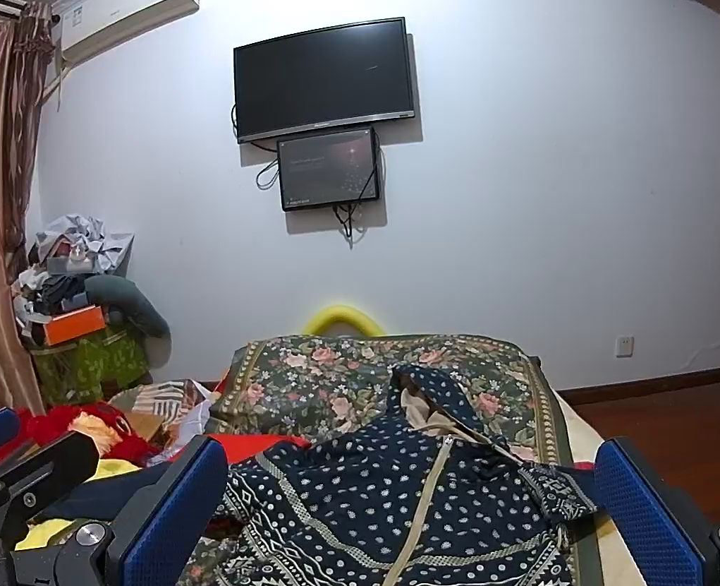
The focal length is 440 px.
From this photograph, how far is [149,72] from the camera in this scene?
5.752 ft

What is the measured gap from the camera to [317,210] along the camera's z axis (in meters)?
1.776

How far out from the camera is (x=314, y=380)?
95.9 cm

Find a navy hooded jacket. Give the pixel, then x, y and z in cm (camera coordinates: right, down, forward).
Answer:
[393, 531], at (3.7, 29.8, 48.9)

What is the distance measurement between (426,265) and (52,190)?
2.074m

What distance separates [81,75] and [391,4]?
167.1 centimetres

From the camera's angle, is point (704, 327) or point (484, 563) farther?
point (704, 327)

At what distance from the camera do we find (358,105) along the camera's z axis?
158.9cm

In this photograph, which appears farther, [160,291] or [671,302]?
[160,291]

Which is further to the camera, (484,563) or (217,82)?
(217,82)

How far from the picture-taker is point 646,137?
150.1 centimetres

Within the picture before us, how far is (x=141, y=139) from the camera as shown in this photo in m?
1.824

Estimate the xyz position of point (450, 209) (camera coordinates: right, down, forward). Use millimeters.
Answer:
(356, -337, 1698)

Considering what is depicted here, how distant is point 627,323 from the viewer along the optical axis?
1.679 metres

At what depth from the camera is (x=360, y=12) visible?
157.4cm

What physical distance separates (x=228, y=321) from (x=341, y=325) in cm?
53.5

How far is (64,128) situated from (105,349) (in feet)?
4.192

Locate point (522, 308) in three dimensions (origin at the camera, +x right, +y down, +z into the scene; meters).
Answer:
(0.676, 0.059, 1.737)
